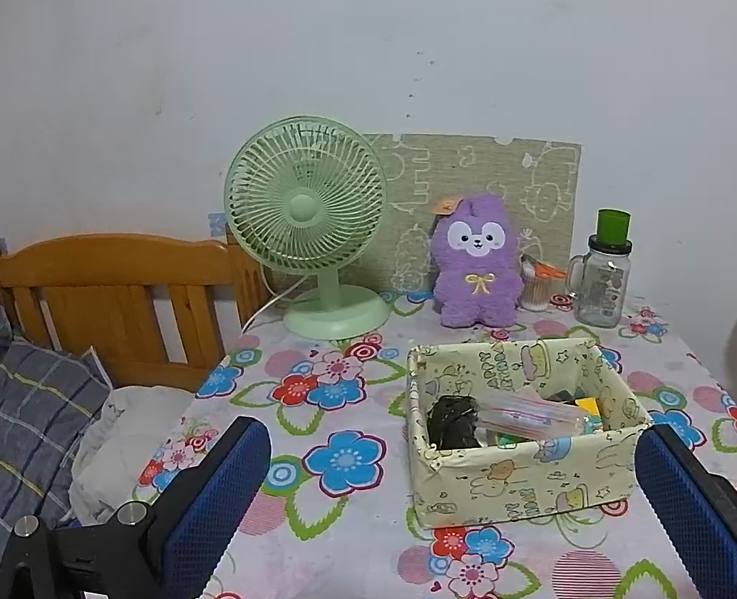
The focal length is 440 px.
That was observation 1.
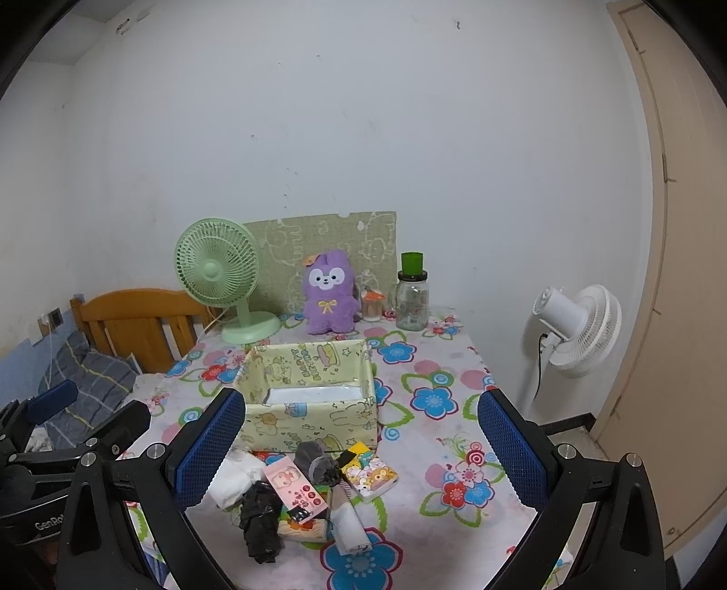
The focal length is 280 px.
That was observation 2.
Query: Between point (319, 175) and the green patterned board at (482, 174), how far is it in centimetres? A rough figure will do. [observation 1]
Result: 32 centimetres.
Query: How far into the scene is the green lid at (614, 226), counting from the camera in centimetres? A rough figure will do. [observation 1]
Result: 58 centimetres.
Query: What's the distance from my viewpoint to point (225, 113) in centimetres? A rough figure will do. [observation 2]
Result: 60 centimetres.
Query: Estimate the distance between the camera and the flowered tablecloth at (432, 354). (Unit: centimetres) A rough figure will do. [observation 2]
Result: 58 centimetres.
